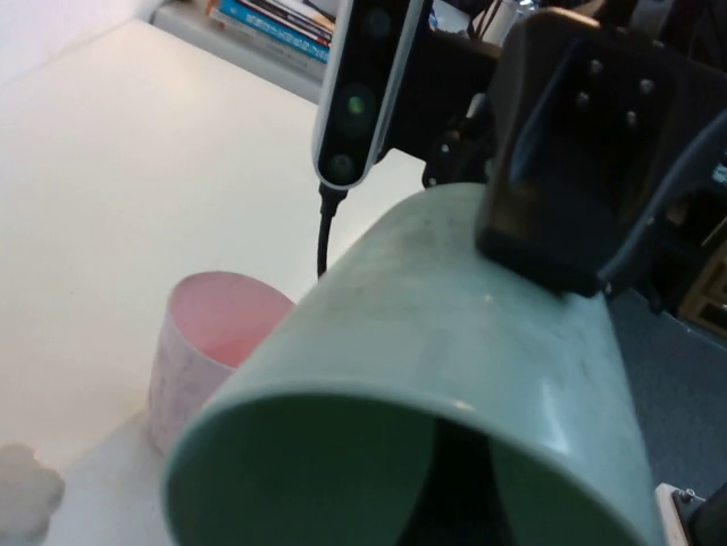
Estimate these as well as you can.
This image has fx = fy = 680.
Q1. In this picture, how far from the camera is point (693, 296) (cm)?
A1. 256.3 centimetres.

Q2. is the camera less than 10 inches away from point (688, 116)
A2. Yes.

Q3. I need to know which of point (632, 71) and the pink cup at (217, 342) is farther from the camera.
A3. The pink cup at (217, 342).

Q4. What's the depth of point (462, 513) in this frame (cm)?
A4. 7.9 centimetres.

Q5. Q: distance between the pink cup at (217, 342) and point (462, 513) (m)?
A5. 0.349 metres.

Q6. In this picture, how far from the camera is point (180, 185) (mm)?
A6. 663 millimetres.

